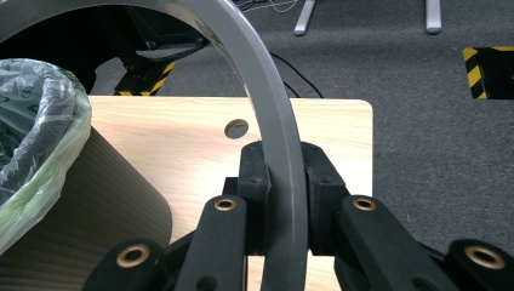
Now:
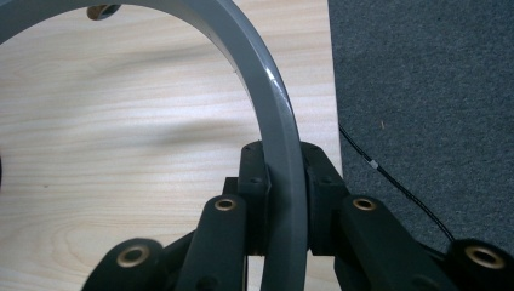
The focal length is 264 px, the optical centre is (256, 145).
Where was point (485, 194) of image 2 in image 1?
out of view
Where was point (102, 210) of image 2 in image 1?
hidden
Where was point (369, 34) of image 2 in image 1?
[403, 136]
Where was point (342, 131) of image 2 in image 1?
hidden
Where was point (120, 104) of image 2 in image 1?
hidden
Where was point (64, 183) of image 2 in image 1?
hidden
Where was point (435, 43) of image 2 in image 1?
[462, 154]
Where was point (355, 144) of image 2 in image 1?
hidden
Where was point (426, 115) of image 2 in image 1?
[449, 217]
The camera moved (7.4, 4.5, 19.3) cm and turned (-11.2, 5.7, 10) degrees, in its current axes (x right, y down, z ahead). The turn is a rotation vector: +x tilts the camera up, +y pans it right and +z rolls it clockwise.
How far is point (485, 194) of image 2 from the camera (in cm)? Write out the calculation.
Same point in image 1: out of view, so can't triangulate
Depth ≈ 71.1 cm
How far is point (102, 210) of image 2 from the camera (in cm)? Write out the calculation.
Same point in image 1: hidden, so can't triangulate
Depth ≈ 21.0 cm
